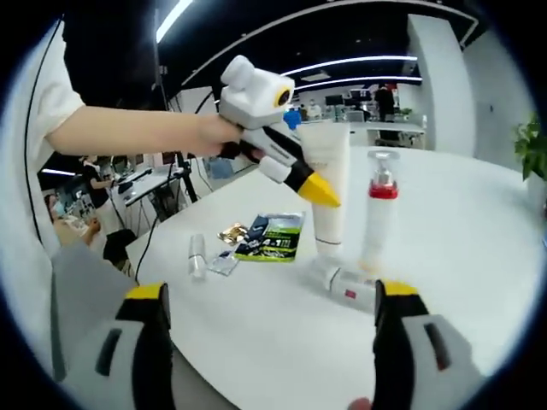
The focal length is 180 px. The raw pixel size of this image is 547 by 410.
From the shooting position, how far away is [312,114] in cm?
510.3

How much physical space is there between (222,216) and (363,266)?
1.257 ft

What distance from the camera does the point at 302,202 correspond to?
465 millimetres

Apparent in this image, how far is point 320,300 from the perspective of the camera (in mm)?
205

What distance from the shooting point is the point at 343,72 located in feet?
13.69

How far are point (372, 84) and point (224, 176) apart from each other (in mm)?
5203

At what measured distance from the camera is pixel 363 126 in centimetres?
210.9

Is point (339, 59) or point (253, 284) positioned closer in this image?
point (253, 284)

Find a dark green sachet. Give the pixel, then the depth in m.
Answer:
(272,237), 0.351 m

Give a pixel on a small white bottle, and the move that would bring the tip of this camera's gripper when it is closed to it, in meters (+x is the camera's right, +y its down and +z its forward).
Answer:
(346,286), offset (0.079, 0.045, 0.060)

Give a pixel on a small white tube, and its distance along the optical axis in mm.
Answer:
[197,255], 300 mm

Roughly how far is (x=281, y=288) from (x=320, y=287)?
0.06 metres

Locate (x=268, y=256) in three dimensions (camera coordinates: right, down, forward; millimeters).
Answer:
(-5, 92, 302)

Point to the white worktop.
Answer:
(479, 282)

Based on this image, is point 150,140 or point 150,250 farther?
point 150,250

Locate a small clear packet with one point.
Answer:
(224, 263)

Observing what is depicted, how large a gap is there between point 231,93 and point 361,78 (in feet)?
20.01

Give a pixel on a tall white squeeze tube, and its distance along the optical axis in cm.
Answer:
[329, 224], 21.5 cm

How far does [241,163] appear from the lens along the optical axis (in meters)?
4.00

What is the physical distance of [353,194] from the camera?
0.44m

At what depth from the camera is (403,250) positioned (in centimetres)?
23.2

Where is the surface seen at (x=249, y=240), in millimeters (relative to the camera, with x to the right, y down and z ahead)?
(-46, 74, 356)

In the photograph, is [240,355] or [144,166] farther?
[144,166]
